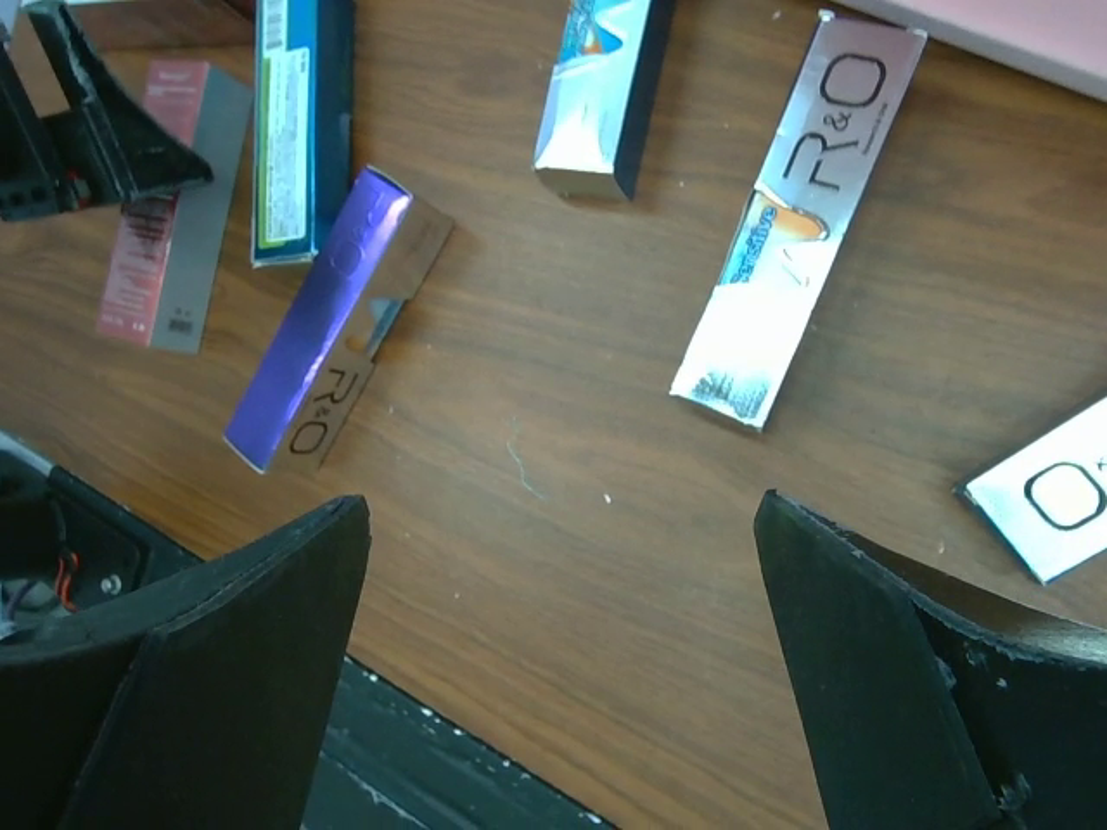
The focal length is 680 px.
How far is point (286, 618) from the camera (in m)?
0.107
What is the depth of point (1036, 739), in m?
0.060
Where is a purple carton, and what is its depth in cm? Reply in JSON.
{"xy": [386, 241], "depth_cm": 37.9}
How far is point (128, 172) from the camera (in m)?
0.381
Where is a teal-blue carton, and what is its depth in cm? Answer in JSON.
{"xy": [305, 35], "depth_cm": 41.8}
